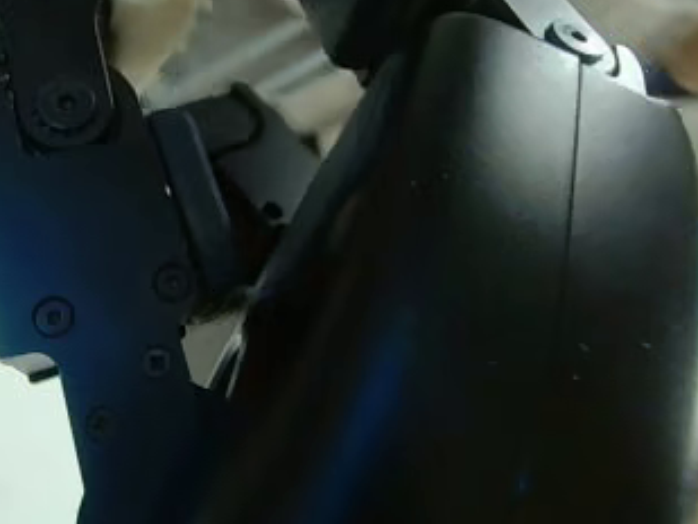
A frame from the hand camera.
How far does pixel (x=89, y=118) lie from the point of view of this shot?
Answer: 7.1 cm
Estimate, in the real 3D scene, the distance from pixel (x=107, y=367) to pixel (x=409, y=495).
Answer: 3.2 cm
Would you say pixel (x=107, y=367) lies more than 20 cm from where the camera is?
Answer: No
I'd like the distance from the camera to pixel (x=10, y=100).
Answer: 7.0 cm
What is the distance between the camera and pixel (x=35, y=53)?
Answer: 7.1 cm
